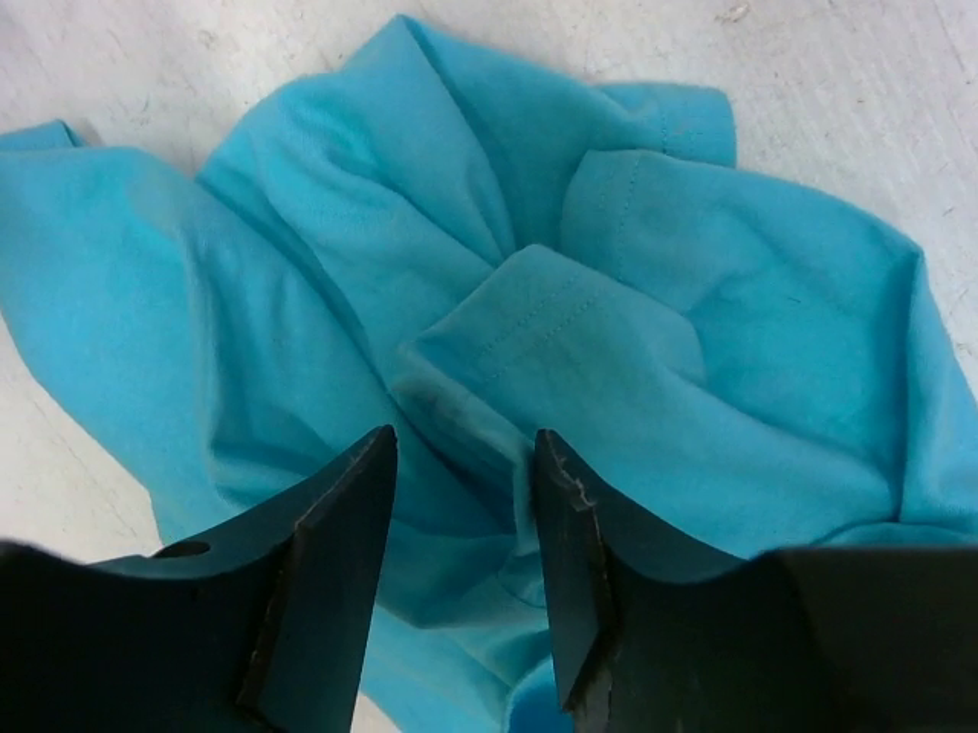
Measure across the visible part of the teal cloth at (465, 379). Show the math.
True span ≈ 21.9 cm
Opposite edges: (137, 477), (914, 245)
Span in pixels = sqrt((914 - 137)^2 + (477 - 245)^2) = 811 px
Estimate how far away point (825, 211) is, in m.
0.142
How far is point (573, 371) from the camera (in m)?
0.141
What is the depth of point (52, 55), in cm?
18.3
